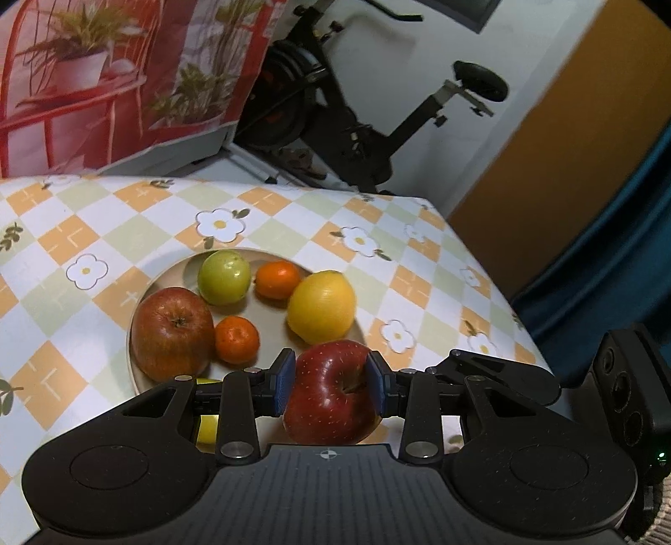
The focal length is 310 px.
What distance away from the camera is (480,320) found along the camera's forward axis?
409mm

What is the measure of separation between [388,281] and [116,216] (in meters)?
0.327

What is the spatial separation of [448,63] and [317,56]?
0.539 metres

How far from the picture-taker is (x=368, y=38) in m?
1.052

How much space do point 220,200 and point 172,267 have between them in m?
0.149

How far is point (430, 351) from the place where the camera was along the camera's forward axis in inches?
13.11

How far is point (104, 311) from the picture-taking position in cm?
21.3

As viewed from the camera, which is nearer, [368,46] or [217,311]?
[217,311]

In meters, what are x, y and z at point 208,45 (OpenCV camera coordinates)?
(-0.360, -0.716, 0.690)

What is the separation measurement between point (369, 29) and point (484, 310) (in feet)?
4.226

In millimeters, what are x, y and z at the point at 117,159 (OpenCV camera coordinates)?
(-611, -357, 705)

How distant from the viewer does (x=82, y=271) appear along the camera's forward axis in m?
0.223

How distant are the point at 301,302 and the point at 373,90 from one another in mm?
1286

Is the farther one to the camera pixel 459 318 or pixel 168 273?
pixel 459 318

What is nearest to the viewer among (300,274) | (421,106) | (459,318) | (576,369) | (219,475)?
(219,475)

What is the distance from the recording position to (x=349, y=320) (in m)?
0.262

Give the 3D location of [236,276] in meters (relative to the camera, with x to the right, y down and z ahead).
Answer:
(-0.073, -0.005, 0.244)

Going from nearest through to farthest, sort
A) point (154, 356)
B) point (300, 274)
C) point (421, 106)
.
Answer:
point (154, 356) < point (300, 274) < point (421, 106)

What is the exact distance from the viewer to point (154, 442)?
57mm

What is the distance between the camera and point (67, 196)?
0.850 ft

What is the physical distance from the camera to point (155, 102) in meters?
0.695

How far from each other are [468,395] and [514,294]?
0.919 metres

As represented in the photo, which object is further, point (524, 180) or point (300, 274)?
point (524, 180)
